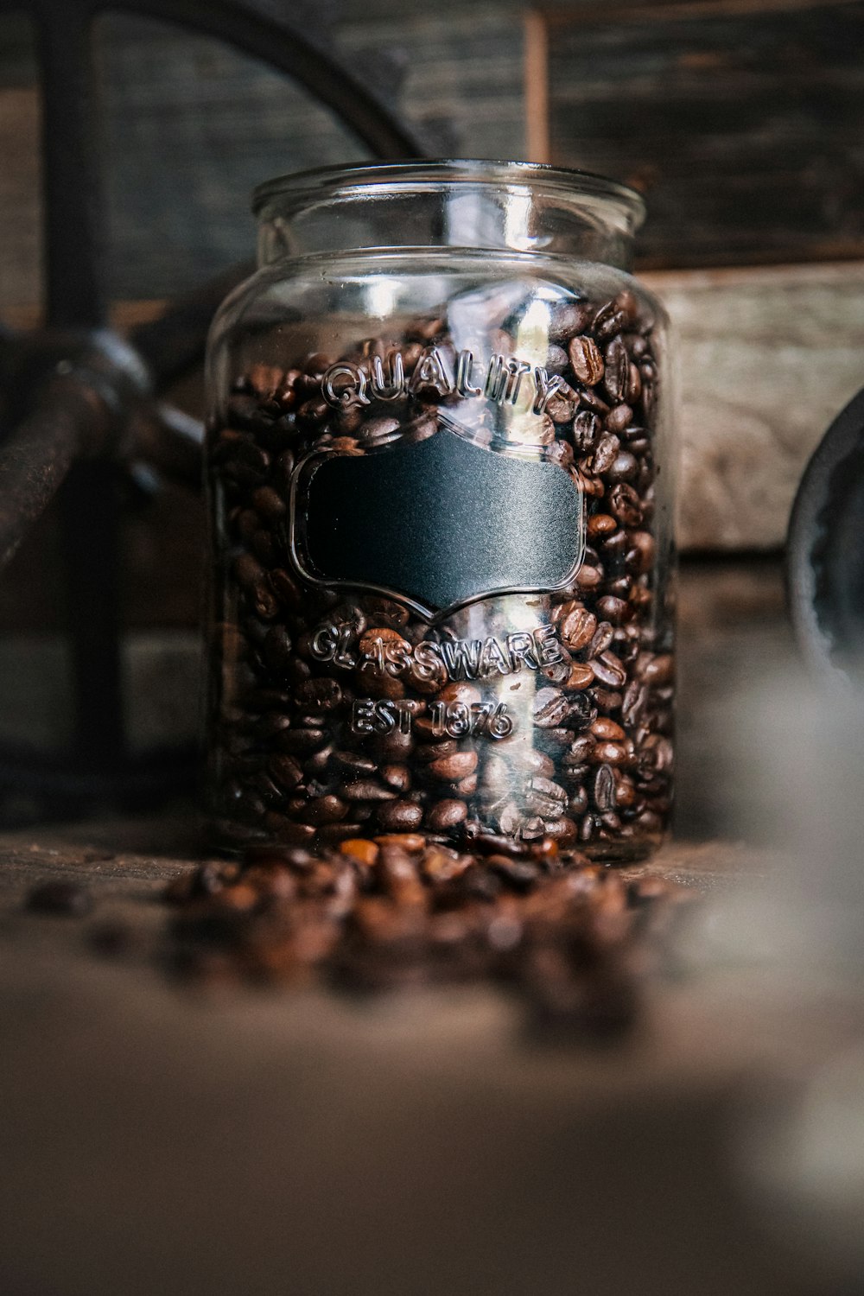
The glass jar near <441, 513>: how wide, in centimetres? It's about 10.8 cm across.
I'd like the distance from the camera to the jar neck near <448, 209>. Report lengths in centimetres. 47.1 cm from the camera.
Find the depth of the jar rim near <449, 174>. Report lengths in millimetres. Somewhere near 467 mm.
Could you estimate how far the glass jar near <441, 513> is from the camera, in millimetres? It's 448 mm away.
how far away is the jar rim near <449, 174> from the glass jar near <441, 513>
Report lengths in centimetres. Straight line: 8.5 cm.
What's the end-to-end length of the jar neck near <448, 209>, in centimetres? About 9.6 cm.
